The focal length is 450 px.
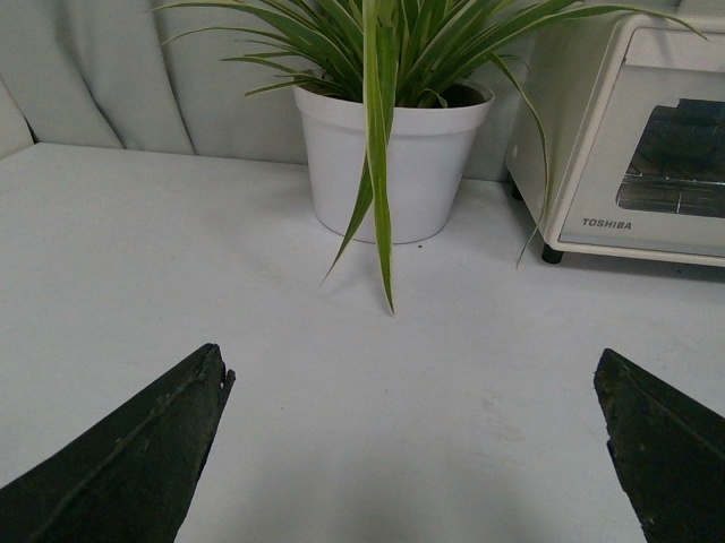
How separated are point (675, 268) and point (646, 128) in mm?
174

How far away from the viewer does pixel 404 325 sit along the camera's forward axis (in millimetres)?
335

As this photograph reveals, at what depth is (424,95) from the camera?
387 mm

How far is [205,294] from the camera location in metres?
0.35

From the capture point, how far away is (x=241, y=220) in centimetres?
45.9

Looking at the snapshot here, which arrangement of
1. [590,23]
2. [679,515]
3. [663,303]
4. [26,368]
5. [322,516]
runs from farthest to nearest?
[663,303], [590,23], [26,368], [322,516], [679,515]

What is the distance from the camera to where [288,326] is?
1.068 ft

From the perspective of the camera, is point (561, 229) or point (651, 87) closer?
point (651, 87)

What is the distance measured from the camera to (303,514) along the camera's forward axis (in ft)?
0.69

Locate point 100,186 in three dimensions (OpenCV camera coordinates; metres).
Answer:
(-0.296, -0.104, 0.508)

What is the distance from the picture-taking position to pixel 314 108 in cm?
36.4

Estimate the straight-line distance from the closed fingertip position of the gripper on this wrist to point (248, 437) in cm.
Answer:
17.4

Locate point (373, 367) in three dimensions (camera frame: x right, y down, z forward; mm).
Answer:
(7, 58, 296)

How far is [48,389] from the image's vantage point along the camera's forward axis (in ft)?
0.87

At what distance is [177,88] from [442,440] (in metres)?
0.51

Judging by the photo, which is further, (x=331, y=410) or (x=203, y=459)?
(x=331, y=410)

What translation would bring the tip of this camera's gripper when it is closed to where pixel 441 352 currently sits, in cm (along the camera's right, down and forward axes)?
(4.4, 3.3, 21.1)

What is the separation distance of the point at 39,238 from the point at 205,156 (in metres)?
0.25

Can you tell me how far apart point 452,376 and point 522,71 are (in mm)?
354

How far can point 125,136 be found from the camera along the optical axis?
1.946 feet

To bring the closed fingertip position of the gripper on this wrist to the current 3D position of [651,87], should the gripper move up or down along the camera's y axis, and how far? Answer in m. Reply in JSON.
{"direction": "up", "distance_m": 0.147}

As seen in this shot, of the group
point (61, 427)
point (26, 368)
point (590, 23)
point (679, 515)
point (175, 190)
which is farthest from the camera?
point (175, 190)

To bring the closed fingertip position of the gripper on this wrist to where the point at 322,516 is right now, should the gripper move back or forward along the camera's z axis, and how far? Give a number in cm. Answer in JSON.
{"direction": "forward", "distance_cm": 11.0}

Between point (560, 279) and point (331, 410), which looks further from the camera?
point (560, 279)

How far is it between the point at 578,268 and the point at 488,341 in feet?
0.51

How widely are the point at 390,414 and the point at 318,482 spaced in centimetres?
5.9

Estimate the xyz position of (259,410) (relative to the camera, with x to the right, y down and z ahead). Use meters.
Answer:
(-0.059, 0.076, 0.261)
